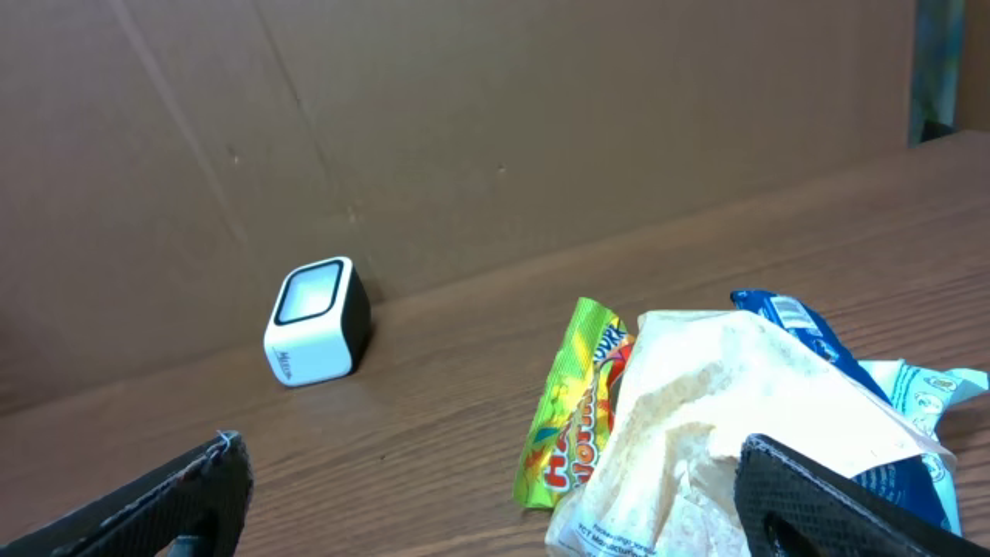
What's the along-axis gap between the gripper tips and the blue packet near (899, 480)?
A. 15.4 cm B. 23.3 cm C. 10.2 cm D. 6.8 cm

D

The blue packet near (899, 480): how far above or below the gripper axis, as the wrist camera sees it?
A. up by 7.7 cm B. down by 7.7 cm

B

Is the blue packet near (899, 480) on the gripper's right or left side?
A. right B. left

A

